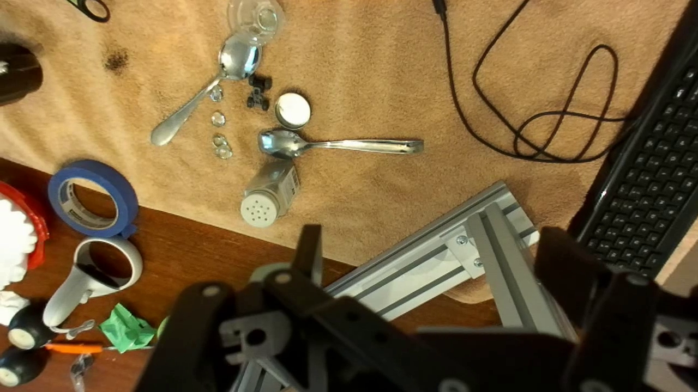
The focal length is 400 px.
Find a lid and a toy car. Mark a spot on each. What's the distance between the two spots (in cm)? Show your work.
Lid: at (293, 110), depth ≈ 48.1 cm
Toy car: at (258, 92), depth ≈ 46.5 cm
Offset in the image plane ≈ 4.3 cm
Depth offset = 48.1 - 46.5 = 1.6 cm
Straight-line distance = √(offset in the image plane² + depth offset²) = √(4.3² + 1.6²) = 4.6 cm
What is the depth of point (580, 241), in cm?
50.1
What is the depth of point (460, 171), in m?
0.50
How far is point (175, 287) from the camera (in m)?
0.62
